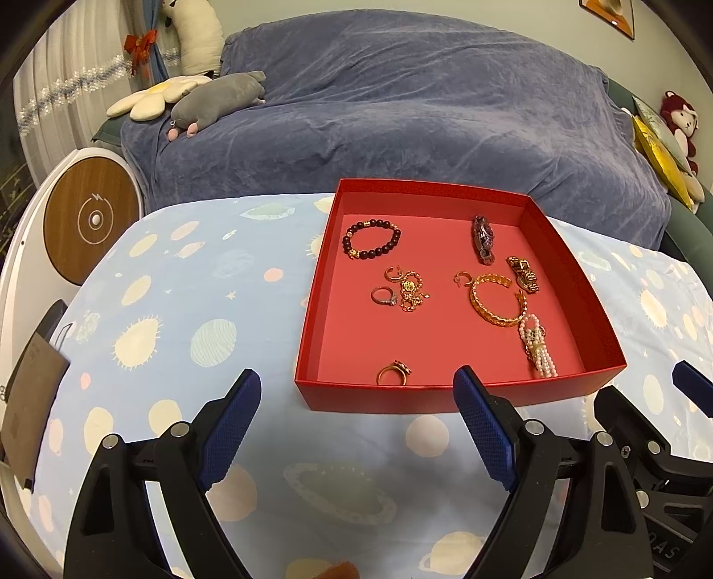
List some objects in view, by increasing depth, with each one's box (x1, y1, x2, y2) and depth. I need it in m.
- gold ring: [377, 360, 411, 386], 0.193 m
- pearl bracelet: [519, 313, 558, 378], 0.197 m
- red box: [295, 179, 626, 414], 0.206 m
- gold bangle: [454, 272, 527, 327], 0.219 m
- black bead bracelet: [342, 219, 401, 260], 0.272 m
- gray plush toy: [168, 71, 266, 141], 0.703 m

